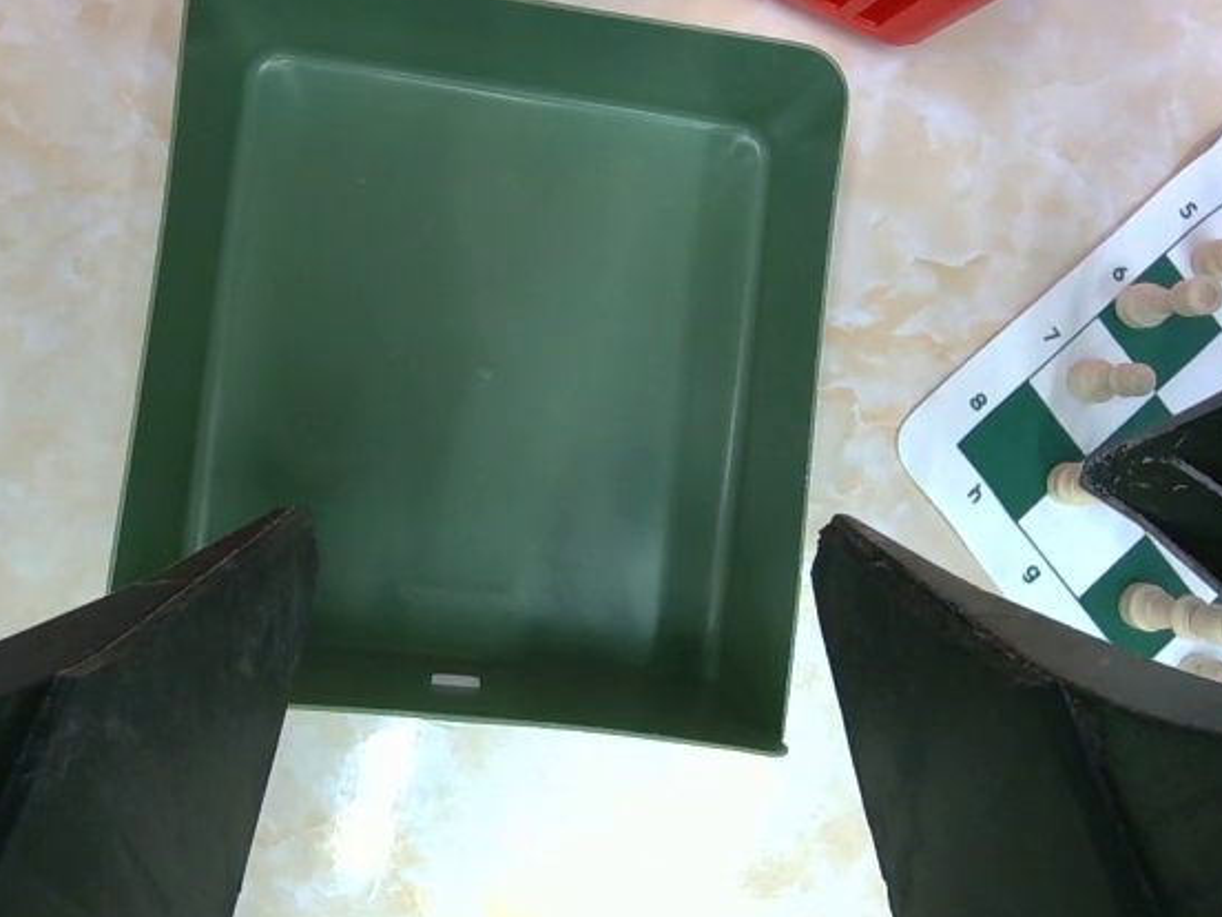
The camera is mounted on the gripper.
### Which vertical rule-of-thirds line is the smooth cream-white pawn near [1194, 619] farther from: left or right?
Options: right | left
left

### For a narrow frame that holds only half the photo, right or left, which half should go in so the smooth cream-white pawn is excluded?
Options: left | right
left

